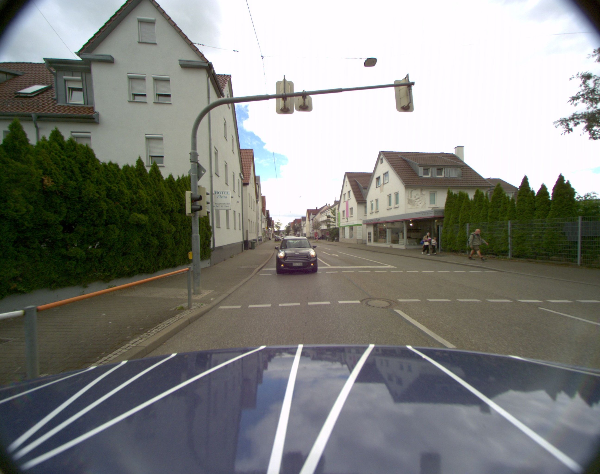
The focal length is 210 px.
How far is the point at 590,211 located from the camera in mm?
10675

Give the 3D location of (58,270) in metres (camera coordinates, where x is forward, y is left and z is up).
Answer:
(4.50, 5.19, -0.66)

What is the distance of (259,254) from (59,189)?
46.9ft

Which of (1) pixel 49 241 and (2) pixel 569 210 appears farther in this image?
(2) pixel 569 210

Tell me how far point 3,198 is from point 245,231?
19215 millimetres

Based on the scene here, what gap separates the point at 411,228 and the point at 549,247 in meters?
16.7

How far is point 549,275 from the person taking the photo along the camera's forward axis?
836 cm

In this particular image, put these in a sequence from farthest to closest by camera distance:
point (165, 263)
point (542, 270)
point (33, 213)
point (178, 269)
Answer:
point (542, 270), point (178, 269), point (165, 263), point (33, 213)

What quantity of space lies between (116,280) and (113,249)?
0.96 m

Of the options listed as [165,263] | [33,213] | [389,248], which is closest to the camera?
[33,213]

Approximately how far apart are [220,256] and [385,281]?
29.6 ft

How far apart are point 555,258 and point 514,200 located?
3.40 meters

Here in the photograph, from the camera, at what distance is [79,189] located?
4.72m

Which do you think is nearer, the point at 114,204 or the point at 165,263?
the point at 114,204

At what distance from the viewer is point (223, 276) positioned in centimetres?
887

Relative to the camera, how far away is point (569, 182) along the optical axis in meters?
9.67

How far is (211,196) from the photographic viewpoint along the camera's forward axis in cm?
1055

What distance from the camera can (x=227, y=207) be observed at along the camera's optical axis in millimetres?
10844

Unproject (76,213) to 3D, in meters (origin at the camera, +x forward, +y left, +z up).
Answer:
(4.71, 5.01, 0.58)

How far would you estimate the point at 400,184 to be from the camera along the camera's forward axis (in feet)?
71.0

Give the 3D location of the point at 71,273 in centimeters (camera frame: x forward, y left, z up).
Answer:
(468, 511, -76)

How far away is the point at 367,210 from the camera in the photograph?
33.9 metres

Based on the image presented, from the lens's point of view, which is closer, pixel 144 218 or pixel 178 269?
pixel 144 218
